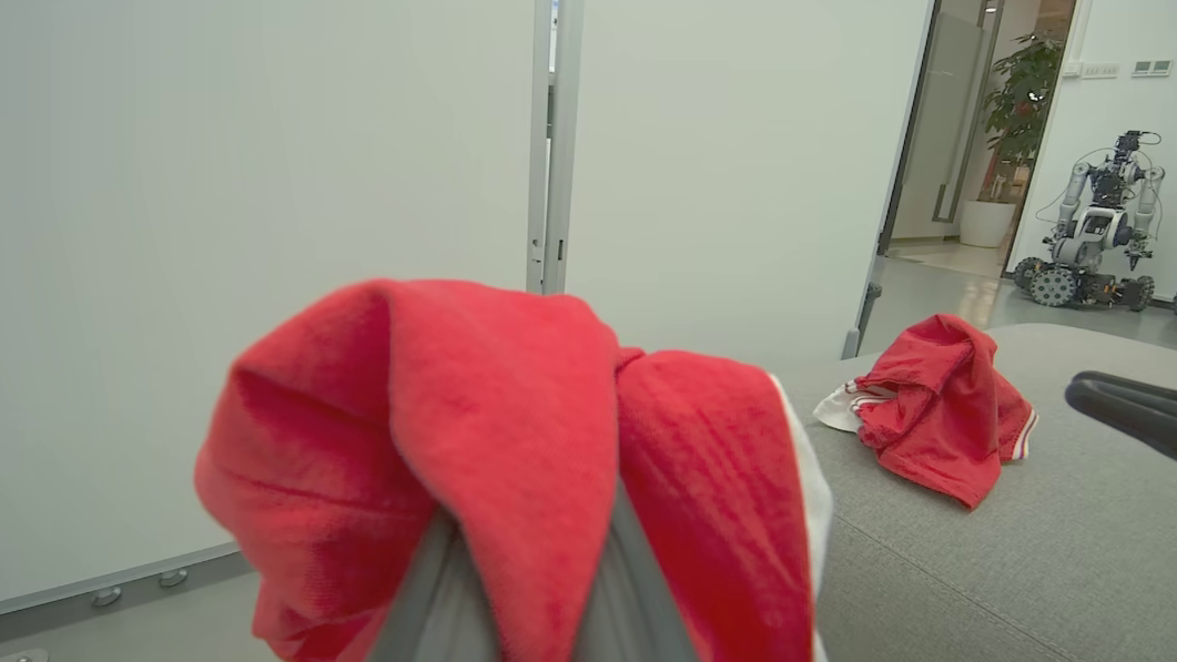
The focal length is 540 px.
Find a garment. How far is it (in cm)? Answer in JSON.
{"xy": [937, 413], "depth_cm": 50.3}
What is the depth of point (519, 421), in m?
0.07
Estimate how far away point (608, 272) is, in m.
0.99
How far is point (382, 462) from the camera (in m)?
0.09
